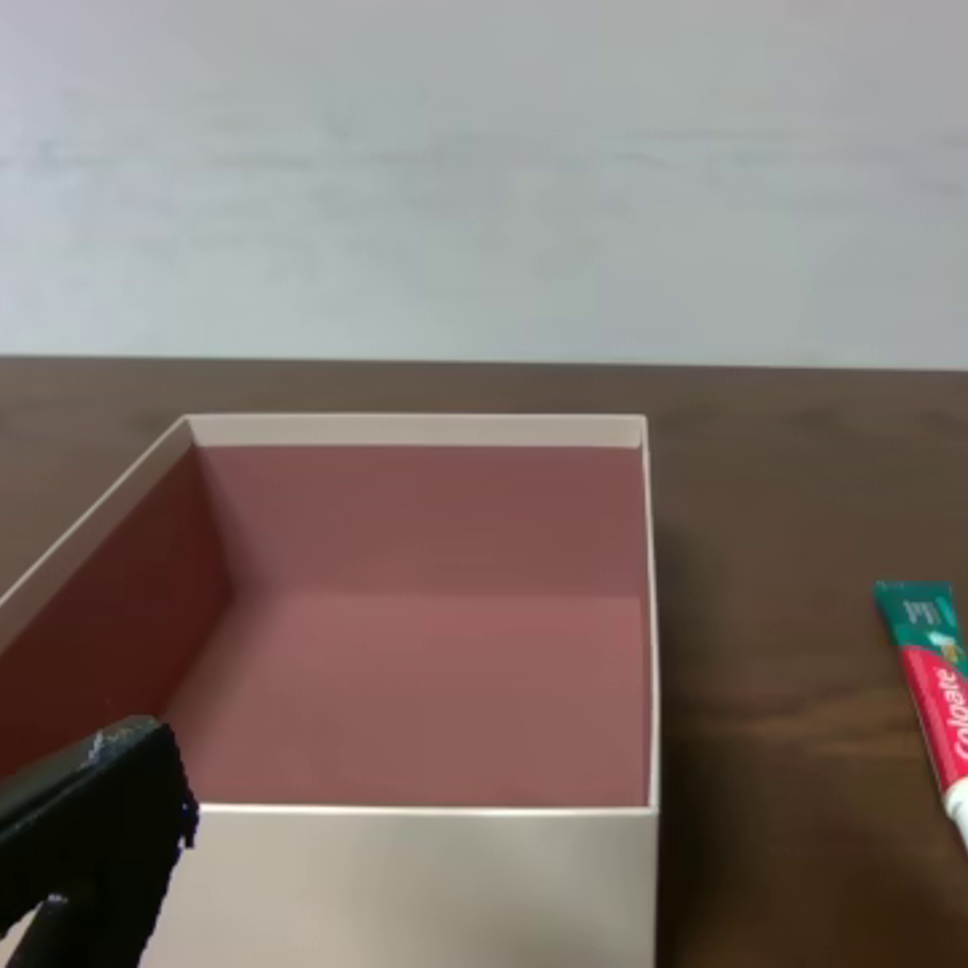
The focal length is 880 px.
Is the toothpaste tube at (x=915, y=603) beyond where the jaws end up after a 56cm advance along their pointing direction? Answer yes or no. No
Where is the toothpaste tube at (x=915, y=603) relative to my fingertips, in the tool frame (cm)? 13.8cm right, 13.1cm down, 24.5cm forward
